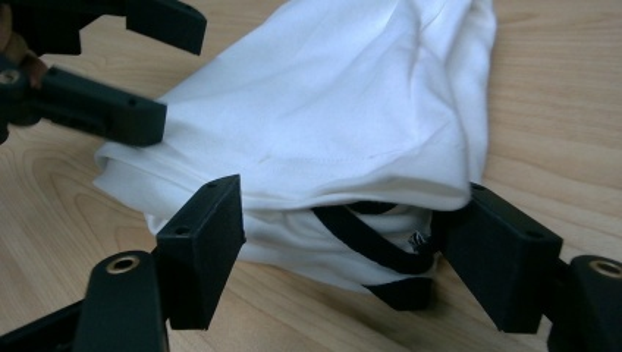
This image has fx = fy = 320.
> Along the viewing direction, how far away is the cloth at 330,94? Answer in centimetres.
about 14 cm
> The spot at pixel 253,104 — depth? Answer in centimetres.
about 15 cm
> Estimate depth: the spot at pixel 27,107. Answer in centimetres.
about 11 cm
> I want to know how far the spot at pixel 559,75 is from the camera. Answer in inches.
about 6 in
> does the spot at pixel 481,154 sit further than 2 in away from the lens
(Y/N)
Y
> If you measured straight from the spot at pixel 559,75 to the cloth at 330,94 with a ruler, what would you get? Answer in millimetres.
about 111 mm
